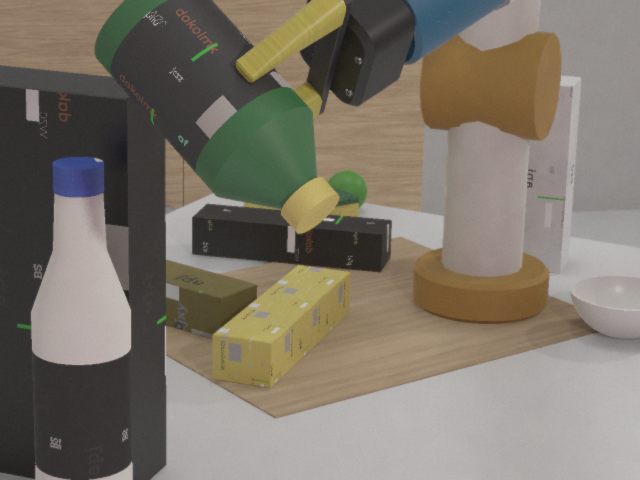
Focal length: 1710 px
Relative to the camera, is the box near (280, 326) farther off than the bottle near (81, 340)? yes
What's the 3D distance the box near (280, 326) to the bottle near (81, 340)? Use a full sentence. In the real scene, the box near (280, 326) and the bottle near (81, 340) are separated by 31.7 cm, point to point.
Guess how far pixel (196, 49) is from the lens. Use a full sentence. Relative to the camera, pixel (196, 49) sits at a depth of 90.6 cm.
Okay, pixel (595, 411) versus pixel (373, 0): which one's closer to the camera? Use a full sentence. Measured from the camera, the closer of pixel (595, 411) and pixel (373, 0) is pixel (373, 0).
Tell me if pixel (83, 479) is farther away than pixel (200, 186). no
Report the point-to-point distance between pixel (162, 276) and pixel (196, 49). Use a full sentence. The direct distance between pixel (162, 276) and pixel (196, 49) works out to 23.9 cm.
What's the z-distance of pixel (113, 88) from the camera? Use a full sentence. The camera depth at pixel (113, 88) is 105.2 cm.
